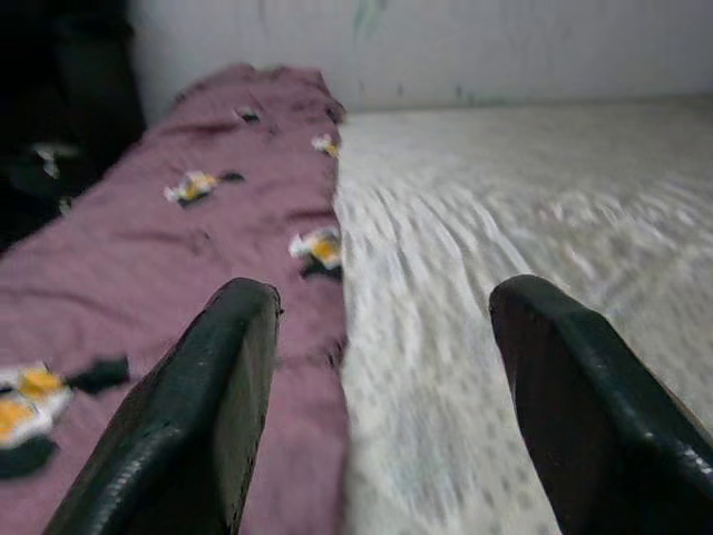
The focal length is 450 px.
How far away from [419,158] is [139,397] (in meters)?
0.913

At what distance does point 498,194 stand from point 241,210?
0.409m

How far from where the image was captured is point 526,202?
2.334 ft

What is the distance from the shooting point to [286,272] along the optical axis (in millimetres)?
496

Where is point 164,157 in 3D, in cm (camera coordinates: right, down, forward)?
(-38.7, -20.8, 91.2)

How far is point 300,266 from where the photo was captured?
0.506m

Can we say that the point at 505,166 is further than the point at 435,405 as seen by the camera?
Yes

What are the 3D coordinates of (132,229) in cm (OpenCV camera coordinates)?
(-31.7, -4.6, 64.0)

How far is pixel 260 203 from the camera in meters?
0.685

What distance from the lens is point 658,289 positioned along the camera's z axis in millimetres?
483

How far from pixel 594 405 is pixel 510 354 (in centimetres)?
3.3

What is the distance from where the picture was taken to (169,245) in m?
0.583

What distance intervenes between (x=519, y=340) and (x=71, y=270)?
0.572 meters

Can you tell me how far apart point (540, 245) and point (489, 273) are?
0.106m

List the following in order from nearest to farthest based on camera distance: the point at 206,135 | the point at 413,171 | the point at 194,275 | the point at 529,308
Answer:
the point at 529,308 → the point at 194,275 → the point at 413,171 → the point at 206,135

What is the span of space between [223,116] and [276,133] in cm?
16.0

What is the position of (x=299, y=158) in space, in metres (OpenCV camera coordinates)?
(-0.112, -0.198, 0.878)

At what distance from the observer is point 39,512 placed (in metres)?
0.256

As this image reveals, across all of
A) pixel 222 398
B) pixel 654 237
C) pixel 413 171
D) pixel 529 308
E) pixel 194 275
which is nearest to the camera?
pixel 222 398

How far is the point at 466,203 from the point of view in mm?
715

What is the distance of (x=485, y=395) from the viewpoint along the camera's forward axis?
1.184 feet

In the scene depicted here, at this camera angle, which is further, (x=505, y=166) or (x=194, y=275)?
(x=505, y=166)
